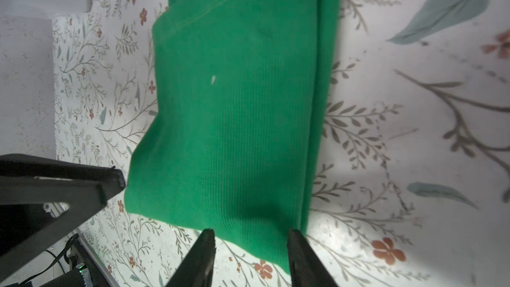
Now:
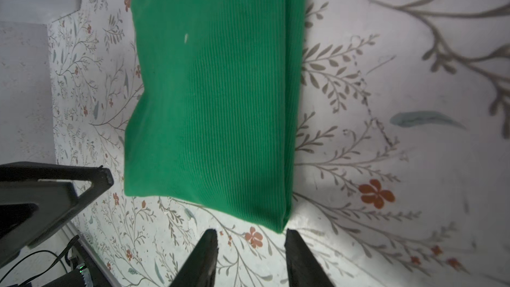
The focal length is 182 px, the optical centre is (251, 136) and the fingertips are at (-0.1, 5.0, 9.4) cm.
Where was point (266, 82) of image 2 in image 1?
[291, 137]
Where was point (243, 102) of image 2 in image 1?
[267, 153]
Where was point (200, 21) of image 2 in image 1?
[229, 69]
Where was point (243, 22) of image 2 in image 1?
[273, 78]
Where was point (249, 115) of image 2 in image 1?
[272, 166]
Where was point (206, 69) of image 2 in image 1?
[232, 115]
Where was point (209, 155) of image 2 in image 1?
[228, 198]
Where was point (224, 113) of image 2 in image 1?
[248, 162]
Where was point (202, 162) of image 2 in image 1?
[223, 205]
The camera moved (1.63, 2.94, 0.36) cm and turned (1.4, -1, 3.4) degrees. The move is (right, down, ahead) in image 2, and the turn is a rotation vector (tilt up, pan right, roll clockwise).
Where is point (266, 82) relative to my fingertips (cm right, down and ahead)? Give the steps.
In image 1: (291, 137)
Lens distortion: small
Corrected for the turn = (291, 137) rotated by (-1.4, 1, -3.4) degrees = (294, 139)
Shift in y = 139 - 82 = 57 px
Pixels from centre = 139 - 136 = 3 px
Depth = (focal length · move down - pixels from centre · move ahead) / shift = (182 · 2.94 - 3 · 0.36) / 57 = (535.08 - 1.08) / 57 = 534 / 57 = 9.4 cm
Right of the camera ≈ 0.8 cm
Down from the camera ≈ -2.6 cm
Offset = (right, down, depth) - fingertips = (0.8, -2.6, 9.4) - (-0.1, 5.0, 9.4) = (0.9, -7.6, 0.0) cm
Between the fingers? no
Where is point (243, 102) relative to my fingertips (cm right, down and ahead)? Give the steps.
In image 1: (267, 153)
Lens distortion: small
Corrected for the turn = (267, 153) rotated by (-1.4, 1, -3.4) degrees = (271, 156)
Shift in y = 156 - 102 = 54 px
Pixels from centre = 156 - 136 = 20 px
Depth = (focal length · move down - pixels from centre · move ahead) / shift = (182 · 2.94 - 20 · 0.36) / 54 = (535.08 - 7.2) / 54 = 527.88 / 54 = 9.8 cm
Right of the camera = (x - centre x) · depth / focal length = (243 - 251) · 9.8 / 182 = -0.4 cm
Down from the camera = (y - centre y) · depth / focal length = (102 - 136) · 9.8 / 182 = -1.8 cm
Offset = (right, down, depth) - fingertips = (-0.4, -1.8, 9.8) - (-0.1, 5.0, 9.4) = (-0.3, -6.8, 0.4) cm
Between the fingers? no
